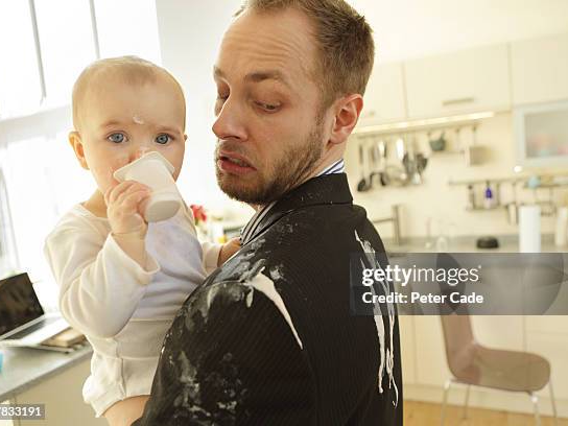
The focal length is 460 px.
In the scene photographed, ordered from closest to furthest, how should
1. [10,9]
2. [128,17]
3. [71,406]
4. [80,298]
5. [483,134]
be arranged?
[80,298], [71,406], [10,9], [128,17], [483,134]

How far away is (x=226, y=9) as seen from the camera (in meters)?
3.33

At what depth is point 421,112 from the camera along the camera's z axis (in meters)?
3.01

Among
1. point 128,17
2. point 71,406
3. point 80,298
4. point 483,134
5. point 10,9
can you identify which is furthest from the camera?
point 483,134

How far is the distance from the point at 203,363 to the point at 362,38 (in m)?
0.62

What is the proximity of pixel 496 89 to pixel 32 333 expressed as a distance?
2.80 m

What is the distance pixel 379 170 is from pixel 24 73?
93.8 inches

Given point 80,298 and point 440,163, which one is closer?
point 80,298

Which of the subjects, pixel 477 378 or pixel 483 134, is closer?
pixel 477 378

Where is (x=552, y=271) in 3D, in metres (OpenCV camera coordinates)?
(1.38, 0.30, 2.35)

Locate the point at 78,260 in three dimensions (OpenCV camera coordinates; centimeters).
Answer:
(-33, 8, 75)

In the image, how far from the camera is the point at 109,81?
80 centimetres

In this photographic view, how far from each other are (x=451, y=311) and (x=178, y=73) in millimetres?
2177

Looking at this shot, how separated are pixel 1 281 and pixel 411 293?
152cm

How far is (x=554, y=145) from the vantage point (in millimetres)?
2860

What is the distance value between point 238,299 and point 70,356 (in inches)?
53.9

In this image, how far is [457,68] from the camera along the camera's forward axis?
2.91 m

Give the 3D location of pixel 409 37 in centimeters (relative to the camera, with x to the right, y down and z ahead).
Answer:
(93, -130, 338)

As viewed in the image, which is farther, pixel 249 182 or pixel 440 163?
pixel 440 163

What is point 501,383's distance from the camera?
220 centimetres

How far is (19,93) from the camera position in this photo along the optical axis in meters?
2.24

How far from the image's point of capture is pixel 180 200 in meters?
0.69

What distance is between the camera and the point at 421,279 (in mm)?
1443
